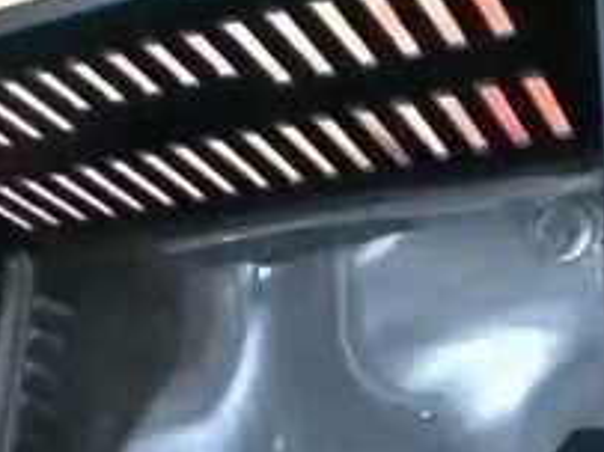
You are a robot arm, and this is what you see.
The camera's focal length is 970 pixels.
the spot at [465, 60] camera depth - 6.1 inches
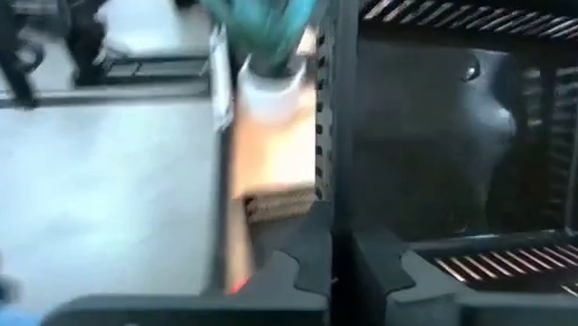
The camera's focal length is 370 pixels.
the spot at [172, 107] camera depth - 26.3 inches
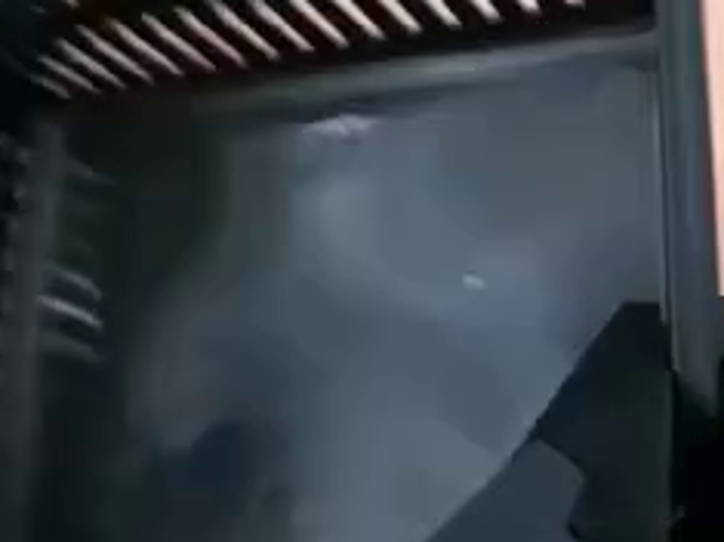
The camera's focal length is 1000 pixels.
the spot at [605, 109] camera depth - 6.3 inches
